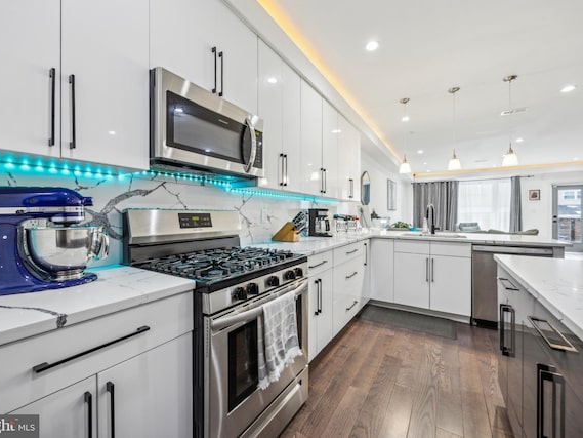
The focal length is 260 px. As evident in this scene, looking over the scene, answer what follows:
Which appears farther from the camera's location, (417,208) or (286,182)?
(417,208)

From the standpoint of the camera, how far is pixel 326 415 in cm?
154

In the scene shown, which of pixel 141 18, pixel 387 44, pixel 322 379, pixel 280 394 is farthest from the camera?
pixel 387 44

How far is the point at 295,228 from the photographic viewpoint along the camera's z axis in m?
2.55

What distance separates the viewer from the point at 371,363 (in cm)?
209

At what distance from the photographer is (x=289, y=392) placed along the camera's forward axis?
4.82 feet

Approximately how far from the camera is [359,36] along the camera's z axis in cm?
219

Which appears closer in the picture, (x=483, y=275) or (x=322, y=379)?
(x=322, y=379)

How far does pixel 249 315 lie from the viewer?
1.17 metres

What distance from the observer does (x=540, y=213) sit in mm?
8155

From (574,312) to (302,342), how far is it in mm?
1239

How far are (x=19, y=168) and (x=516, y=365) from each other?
90.7 inches

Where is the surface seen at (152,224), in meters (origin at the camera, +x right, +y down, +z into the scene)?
(-0.75, 0.03, 1.43)

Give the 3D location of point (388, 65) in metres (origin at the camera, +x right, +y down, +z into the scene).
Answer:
(0.97, -1.52, 2.61)

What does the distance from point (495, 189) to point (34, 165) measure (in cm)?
1111

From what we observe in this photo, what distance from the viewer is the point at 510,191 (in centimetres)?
856

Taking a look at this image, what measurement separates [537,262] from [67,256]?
88.3 inches

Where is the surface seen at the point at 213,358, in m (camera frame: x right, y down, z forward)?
(-0.30, 0.54, 1.02)

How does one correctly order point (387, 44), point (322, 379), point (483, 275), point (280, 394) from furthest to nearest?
point (483, 275) > point (387, 44) > point (322, 379) > point (280, 394)

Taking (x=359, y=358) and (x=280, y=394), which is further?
(x=359, y=358)

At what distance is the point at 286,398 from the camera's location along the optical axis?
144 centimetres

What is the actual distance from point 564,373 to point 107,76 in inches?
73.1

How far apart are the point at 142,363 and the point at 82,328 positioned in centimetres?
24
